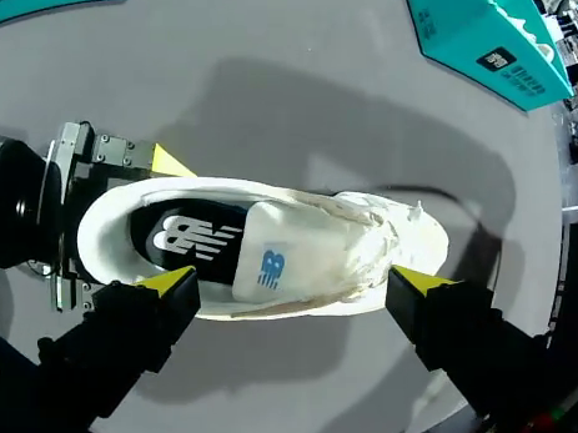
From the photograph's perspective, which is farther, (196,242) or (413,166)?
(413,166)

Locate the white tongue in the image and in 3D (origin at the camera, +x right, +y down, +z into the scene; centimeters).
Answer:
[279,257], at (-0.5, 2.3, 14.4)

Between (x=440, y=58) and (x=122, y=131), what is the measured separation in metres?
0.406

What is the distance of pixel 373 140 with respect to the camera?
0.260m

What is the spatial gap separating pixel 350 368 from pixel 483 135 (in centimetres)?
38.1

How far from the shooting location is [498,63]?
0.250m

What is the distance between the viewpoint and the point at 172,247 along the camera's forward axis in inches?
6.78

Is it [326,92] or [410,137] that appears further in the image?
[410,137]

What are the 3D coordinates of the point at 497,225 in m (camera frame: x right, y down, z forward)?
(0.331, 0.028, 0.328)

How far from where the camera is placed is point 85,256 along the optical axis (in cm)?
9.9

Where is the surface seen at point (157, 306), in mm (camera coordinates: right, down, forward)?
(-42, 31, 76)

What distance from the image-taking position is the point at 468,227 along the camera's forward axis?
30.4cm

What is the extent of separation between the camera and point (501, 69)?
0.860 feet

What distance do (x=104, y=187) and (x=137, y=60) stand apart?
0.418ft

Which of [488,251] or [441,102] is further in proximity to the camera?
[488,251]

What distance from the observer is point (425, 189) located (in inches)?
11.03

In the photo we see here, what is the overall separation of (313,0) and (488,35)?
0.768ft

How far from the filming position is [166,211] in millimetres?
169
